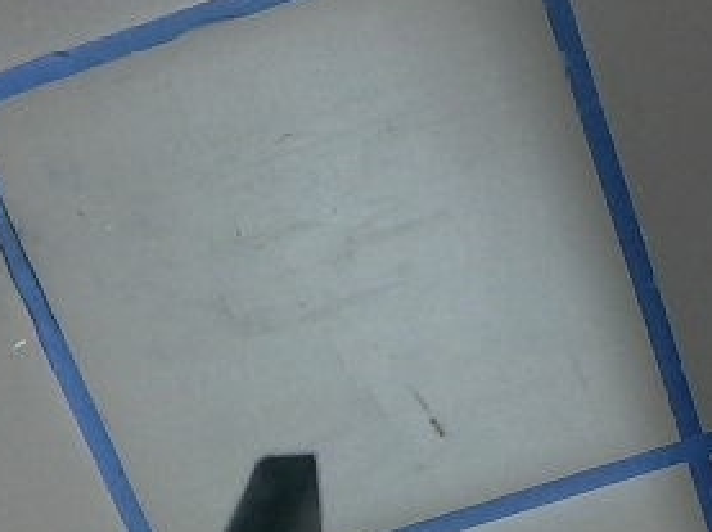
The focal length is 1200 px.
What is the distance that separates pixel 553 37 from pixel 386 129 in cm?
7.5

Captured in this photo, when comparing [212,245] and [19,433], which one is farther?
[19,433]

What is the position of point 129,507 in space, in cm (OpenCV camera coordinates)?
(-9.5, 10.3, 54.1)

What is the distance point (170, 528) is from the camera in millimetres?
542

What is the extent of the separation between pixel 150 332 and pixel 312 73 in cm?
12.9

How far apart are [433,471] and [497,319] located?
74 mm

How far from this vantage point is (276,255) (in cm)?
49.7

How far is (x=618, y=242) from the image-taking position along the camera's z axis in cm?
48.0

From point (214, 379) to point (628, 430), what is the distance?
0.175 m

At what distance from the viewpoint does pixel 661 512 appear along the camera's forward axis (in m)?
0.516

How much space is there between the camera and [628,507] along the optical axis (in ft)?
1.695

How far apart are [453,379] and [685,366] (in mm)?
97

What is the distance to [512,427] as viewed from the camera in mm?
511

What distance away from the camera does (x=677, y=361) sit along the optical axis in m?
0.493

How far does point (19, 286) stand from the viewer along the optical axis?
0.514 meters

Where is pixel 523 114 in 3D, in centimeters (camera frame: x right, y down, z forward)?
(6.5, -6.0, 46.7)

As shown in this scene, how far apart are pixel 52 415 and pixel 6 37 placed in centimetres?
15.9

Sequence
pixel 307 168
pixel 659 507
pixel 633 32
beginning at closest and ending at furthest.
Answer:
pixel 633 32 < pixel 307 168 < pixel 659 507

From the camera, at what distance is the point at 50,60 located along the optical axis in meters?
0.481

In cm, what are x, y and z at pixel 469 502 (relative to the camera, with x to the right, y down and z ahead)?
(4.9, 10.2, 52.3)

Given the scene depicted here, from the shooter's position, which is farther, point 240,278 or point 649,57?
point 240,278

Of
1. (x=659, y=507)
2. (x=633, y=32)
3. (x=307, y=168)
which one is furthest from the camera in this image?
(x=659, y=507)

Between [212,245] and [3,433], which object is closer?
[212,245]
